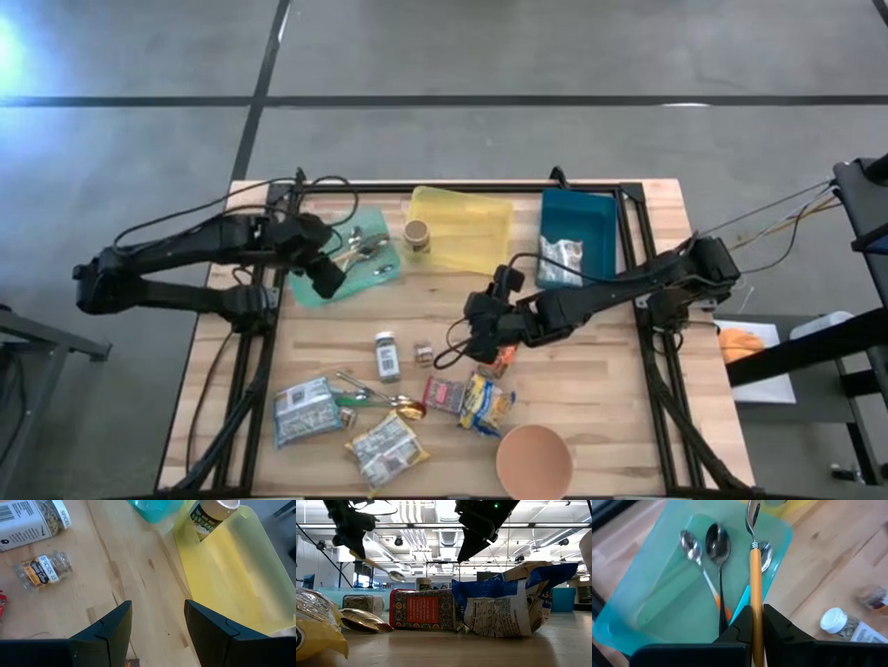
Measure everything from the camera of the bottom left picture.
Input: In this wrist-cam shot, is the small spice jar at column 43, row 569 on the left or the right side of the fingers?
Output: left
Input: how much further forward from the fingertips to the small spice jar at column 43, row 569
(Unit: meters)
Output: approx. 0.077 meters
